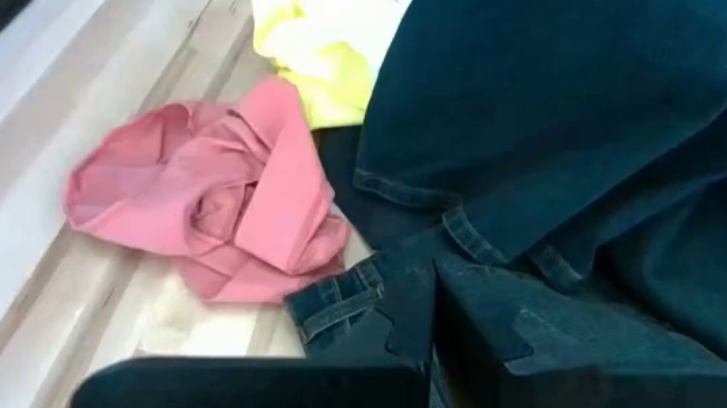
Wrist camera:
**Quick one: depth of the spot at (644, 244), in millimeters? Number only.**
266

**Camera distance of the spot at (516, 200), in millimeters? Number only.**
284

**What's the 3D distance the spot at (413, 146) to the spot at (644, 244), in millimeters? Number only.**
168

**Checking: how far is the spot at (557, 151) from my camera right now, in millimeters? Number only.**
264

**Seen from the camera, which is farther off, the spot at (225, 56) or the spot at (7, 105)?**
spot at (225, 56)

